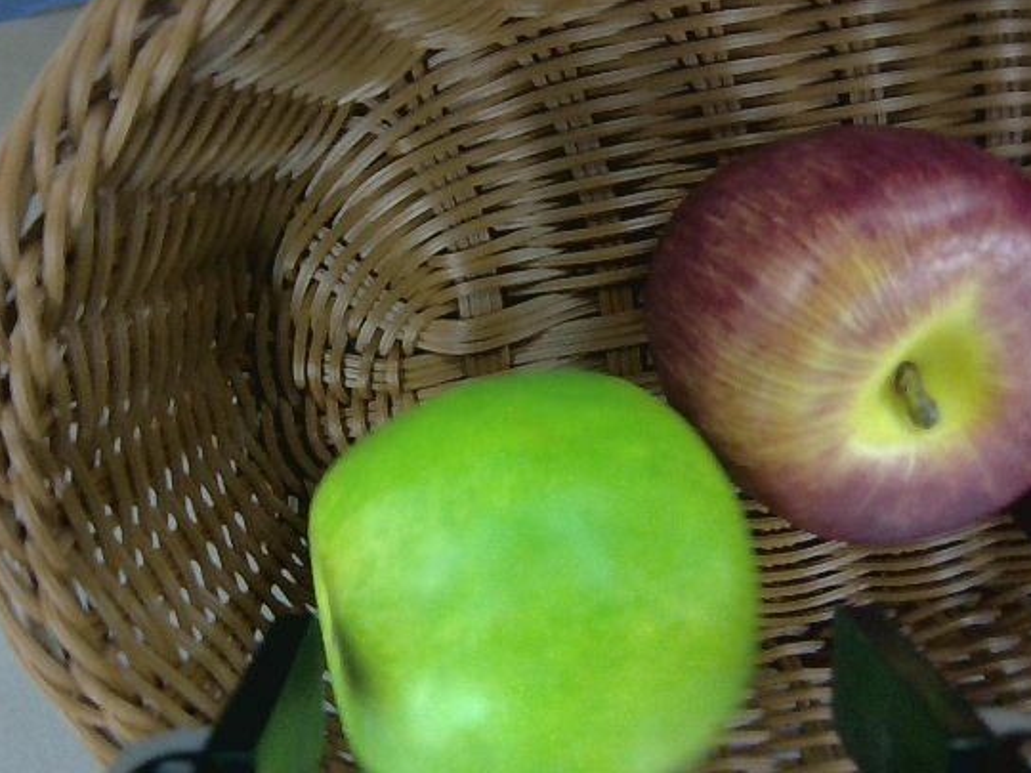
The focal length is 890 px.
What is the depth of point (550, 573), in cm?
13.9
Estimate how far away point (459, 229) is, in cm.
20.9
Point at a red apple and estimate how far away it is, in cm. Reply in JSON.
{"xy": [877, 300], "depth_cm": 14.4}
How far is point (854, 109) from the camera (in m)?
0.20
